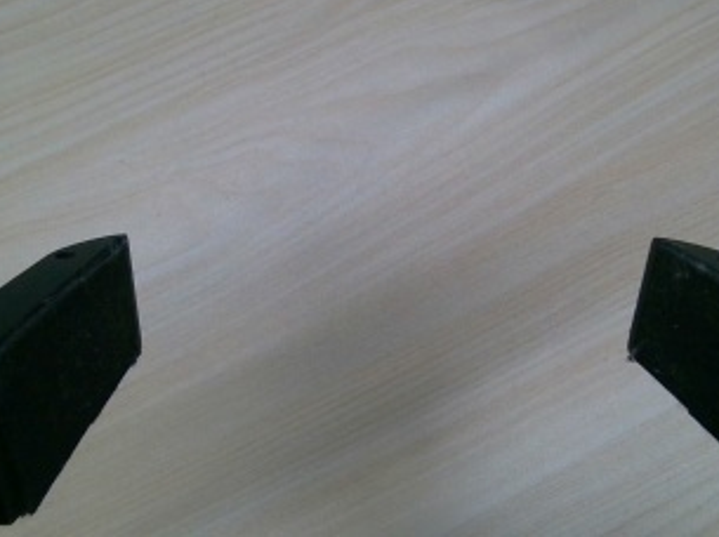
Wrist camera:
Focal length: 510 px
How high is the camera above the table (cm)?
about 18.5 centimetres
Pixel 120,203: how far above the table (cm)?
about 0.0 centimetres
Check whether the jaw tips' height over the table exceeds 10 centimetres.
nope
